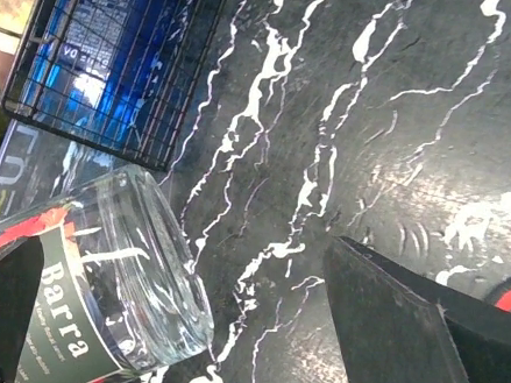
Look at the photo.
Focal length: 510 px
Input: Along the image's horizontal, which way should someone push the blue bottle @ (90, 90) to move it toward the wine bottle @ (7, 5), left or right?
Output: left
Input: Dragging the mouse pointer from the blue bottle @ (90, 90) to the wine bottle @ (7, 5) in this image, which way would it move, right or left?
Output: left
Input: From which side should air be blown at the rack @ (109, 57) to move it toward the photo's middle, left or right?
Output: left
